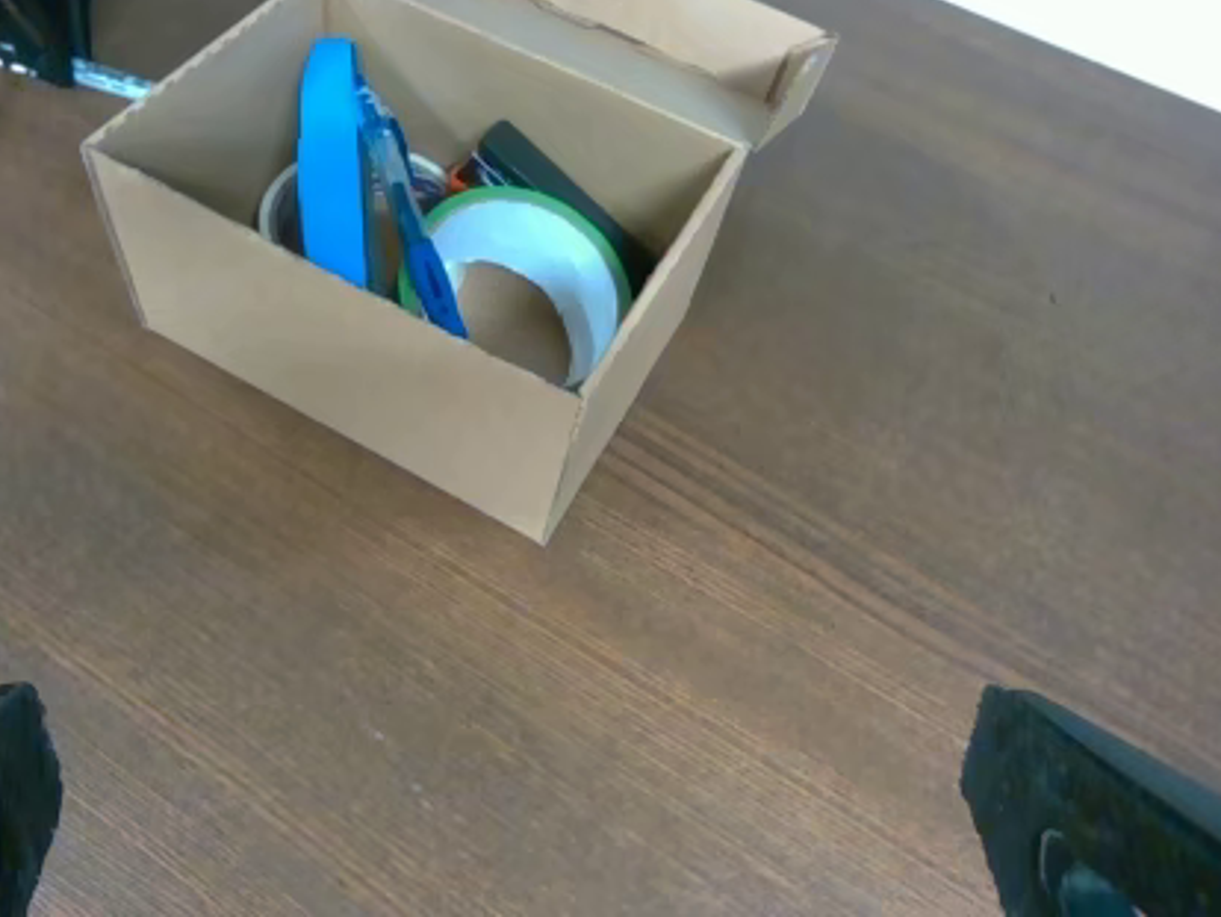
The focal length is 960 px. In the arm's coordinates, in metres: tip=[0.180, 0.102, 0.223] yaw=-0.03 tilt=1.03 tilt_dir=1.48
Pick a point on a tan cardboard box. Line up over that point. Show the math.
Tan cardboard box: at (517, 22)
Spot straight below the gripper: below the image
Error right in the image ≈ 0.014 m
Error up in the image ≈ 0.340 m
Image right, in the arm's axes = (cos(yaw), sin(yaw)) = (cos(-0.03), sin(-0.03)) = (1.000, -0.030)
Image up, in the arm's axes = (-sin(yaw), cos(yaw)) = (0.030, 1.000)
Move = error right × image right + error up × image up = 0.014 × (1.000, -0.030) + 0.340 × (0.030, 1.000) = (0.024, 0.340) m
Target = tip + move = (0.180, 0.102) + (0.024, 0.340) = (0.204, 0.442) m
Distance to move = √(0.024² + 0.340²) = 0.341 m
Lined up already (within 0.02 m)? 0.341 ≥ 0.02, so no
